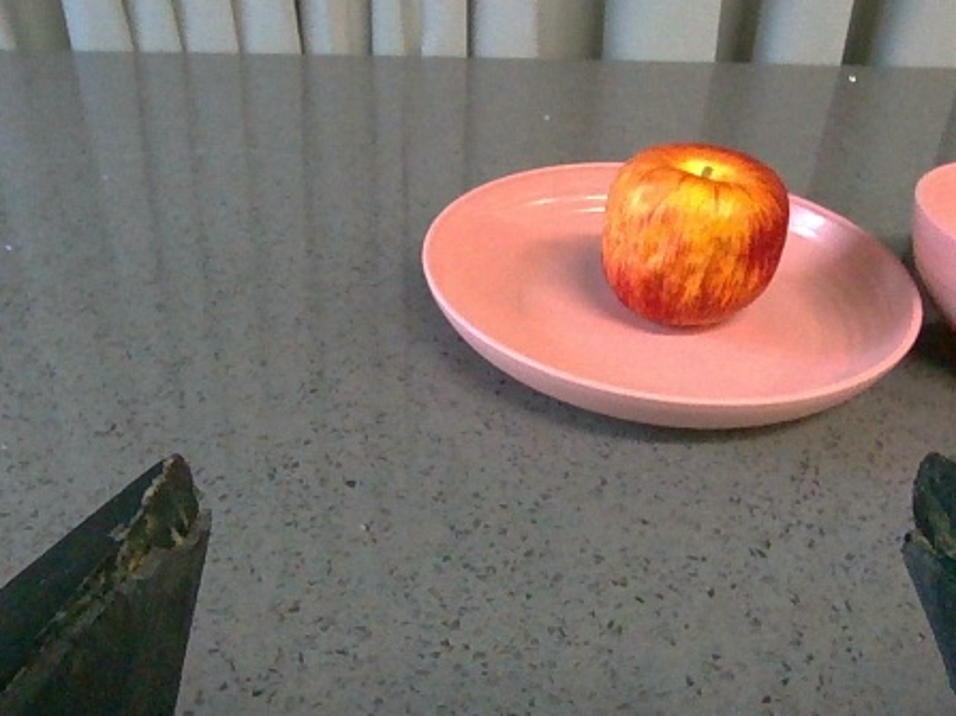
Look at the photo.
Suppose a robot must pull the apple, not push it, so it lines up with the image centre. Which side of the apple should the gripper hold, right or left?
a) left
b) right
a)
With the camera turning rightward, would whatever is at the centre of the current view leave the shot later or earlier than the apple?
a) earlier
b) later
a)
